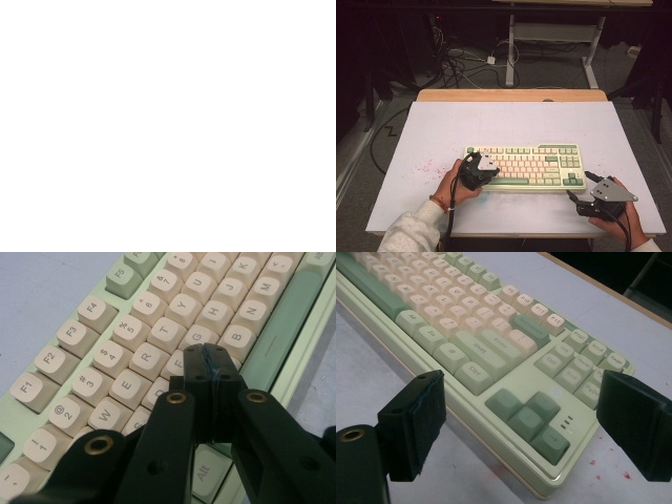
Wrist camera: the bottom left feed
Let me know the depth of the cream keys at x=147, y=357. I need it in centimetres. Approximately 12.5 centimetres
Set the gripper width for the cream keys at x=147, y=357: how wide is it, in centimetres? Approximately 1.7 centimetres
